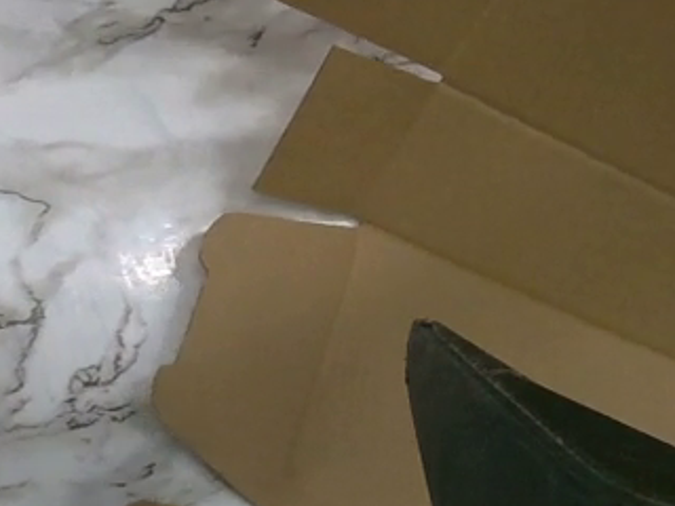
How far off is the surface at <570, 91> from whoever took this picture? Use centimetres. 23.3 centimetres
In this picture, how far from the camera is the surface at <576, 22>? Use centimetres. 21.9 centimetres
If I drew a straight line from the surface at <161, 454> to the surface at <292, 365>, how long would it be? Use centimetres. 4.5 centimetres
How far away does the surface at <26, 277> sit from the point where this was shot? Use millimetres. 210 millimetres
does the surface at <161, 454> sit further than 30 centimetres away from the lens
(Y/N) N
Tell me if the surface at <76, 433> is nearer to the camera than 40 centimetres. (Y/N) Y
